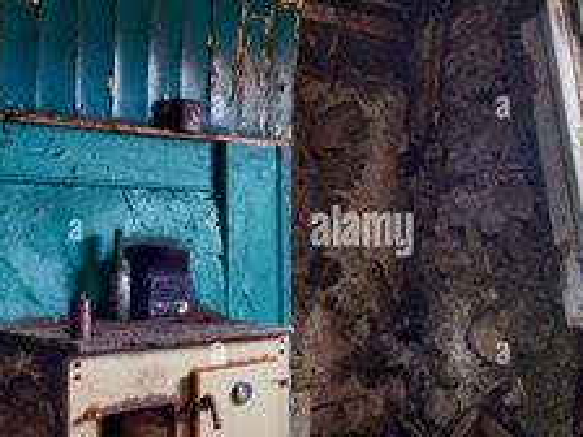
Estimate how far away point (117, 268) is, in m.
3.053
